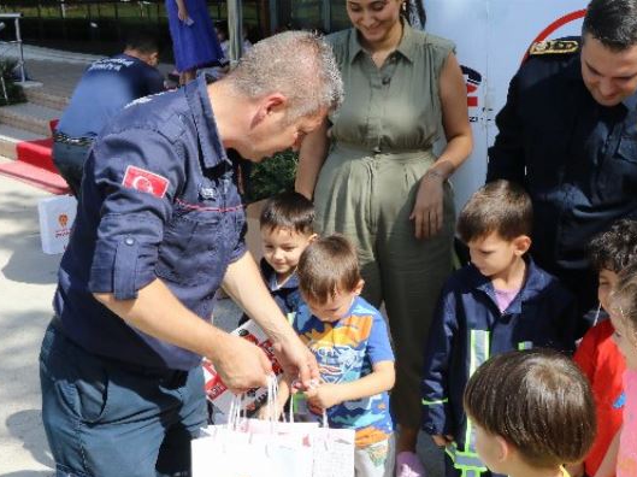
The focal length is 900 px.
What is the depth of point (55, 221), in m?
5.719
